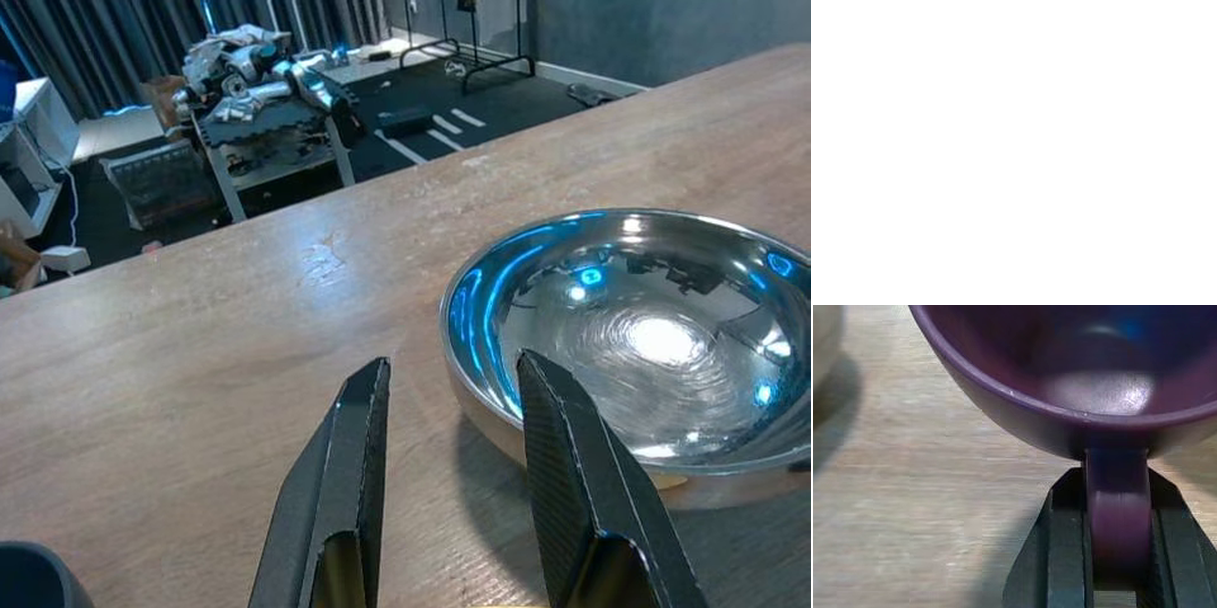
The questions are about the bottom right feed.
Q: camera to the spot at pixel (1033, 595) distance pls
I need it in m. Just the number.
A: 0.072
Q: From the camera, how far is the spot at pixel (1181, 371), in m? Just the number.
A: 0.130
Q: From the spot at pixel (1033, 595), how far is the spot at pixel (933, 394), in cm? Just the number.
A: 17.0
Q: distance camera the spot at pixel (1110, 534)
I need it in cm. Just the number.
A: 7.7
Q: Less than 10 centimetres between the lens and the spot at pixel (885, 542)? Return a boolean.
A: false
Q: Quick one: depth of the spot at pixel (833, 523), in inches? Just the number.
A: 7.3
